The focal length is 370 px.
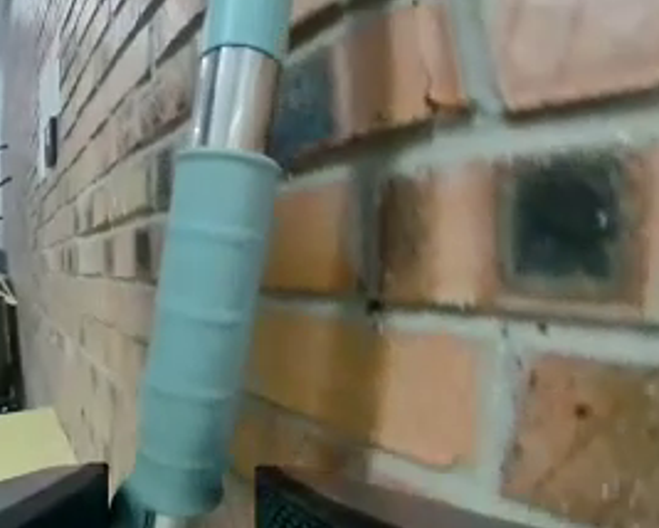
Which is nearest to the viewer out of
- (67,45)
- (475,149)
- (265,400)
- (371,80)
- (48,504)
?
(48,504)

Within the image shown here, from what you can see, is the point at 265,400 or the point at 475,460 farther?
the point at 265,400

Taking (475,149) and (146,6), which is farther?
(146,6)

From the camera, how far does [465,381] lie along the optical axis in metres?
0.129

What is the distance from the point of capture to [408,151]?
0.140 m

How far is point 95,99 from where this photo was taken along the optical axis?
38.7 cm

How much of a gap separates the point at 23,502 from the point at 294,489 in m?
0.069

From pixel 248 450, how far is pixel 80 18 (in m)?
0.658

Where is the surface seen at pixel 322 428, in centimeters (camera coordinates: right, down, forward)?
(0.0, 7.6, 17.0)

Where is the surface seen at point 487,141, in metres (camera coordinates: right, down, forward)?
(0.051, -0.038, 0.122)

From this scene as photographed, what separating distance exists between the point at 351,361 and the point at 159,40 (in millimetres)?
287

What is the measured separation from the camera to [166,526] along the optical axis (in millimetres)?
81

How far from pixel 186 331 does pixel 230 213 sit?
3.2 cm

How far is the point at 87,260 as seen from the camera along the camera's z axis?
437mm

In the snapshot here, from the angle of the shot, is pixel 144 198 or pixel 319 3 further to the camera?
pixel 144 198

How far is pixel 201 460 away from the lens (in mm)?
85

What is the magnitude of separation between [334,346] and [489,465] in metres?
0.076

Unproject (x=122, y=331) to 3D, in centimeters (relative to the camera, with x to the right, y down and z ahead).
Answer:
(-21.6, 7.3, 34.8)

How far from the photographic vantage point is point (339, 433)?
0.163m

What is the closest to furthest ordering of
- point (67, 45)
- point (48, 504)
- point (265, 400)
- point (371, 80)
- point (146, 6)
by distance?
point (48, 504)
point (371, 80)
point (265, 400)
point (146, 6)
point (67, 45)

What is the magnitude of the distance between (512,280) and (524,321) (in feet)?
0.043

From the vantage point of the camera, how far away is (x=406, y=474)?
5.60 inches

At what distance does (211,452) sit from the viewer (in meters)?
0.087
